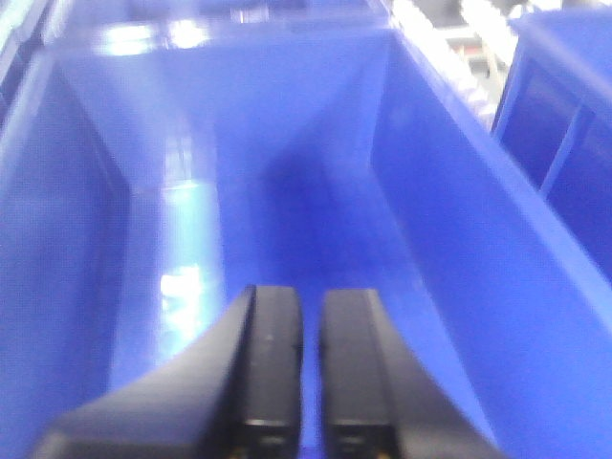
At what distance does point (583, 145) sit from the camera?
416 millimetres

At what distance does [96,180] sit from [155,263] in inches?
3.92

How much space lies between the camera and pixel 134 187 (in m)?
0.54

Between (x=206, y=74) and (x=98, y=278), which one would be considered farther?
(x=206, y=74)

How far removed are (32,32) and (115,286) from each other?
0.836 feet

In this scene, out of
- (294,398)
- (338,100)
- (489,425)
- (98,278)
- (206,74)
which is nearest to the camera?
(294,398)

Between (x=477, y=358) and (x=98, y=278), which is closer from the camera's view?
(x=477, y=358)

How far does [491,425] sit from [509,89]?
34.2cm

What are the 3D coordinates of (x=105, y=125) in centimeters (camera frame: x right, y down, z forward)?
(-19.1, -8.4, 47.8)

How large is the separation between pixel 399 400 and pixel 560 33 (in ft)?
1.90

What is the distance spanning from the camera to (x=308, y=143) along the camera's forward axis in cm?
54.2

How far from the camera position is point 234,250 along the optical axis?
48.6cm

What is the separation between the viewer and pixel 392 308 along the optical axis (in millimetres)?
433

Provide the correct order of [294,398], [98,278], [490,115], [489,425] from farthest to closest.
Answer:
[490,115], [98,278], [489,425], [294,398]

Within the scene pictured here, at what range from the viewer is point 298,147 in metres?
0.54

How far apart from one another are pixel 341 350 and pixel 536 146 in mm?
472

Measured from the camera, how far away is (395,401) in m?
0.07

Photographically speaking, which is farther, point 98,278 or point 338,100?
point 338,100

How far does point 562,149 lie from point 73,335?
17.87 inches

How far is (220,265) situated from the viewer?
471mm

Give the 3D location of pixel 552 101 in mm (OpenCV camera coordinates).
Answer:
(244, -102, 450)

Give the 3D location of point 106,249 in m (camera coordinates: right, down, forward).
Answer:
(-0.185, 0.040, 0.467)

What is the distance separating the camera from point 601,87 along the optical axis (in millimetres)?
386
